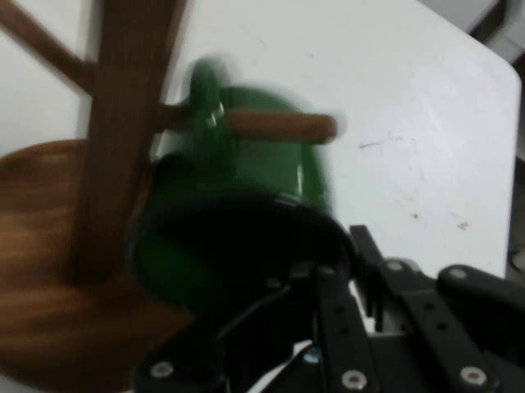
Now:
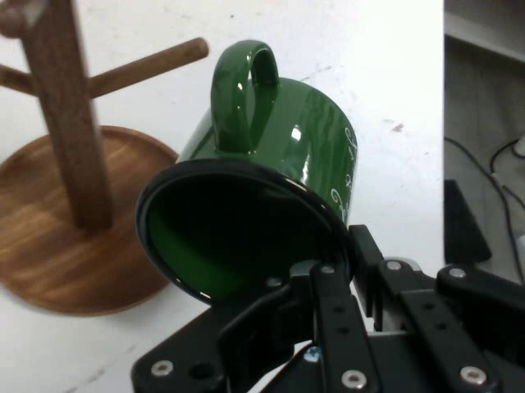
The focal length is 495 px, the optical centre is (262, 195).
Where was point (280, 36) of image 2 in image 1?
[352, 88]
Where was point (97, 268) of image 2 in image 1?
[86, 328]
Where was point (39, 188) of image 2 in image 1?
[38, 202]
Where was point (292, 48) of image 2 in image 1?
[362, 105]
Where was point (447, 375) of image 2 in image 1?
on the gripper
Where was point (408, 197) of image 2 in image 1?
hidden
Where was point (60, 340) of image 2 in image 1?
out of view
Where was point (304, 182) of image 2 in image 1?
moved
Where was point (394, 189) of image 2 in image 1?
hidden
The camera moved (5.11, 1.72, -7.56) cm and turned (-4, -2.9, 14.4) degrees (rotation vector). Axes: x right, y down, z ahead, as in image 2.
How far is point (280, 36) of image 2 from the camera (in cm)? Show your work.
Same point in image 1: (352, 88)
Lens distortion: small
With the camera's turn undone = (352, 88) rotated by (4, 2.9, -14.4) degrees = (345, 27)
Shift in x = 345 − 280 = 65 px
Pixels from centre = 345 − 262 = 83 px
Depth = (focal length × move right − pixels from centre × move ahead) ÷ shift = (495 × 5.11 − 83 × (-7.56)) ÷ 65 = (2529.45 − (-627.48)) ÷ 65 = 3156.93 ÷ 65 = 48.6 cm
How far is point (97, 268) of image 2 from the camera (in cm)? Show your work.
Same point in image 1: (86, 328)
Lens distortion: small
With the camera's turn undone = (86, 328) rotated by (4, 2.9, -14.4) degrees = (149, 325)
Shift in y = 325 − 268 = 57 px
Pixels from centre = 325 − 195 = 130 px
Depth = (focal length × move down − pixels from centre × move ahead) ÷ shift = (495 × 1.72 − 130 × (-7.56)) ÷ 57 = (851.4 − (-982.8)) ÷ 57 = 1834.2 ÷ 57 = 32.2 cm
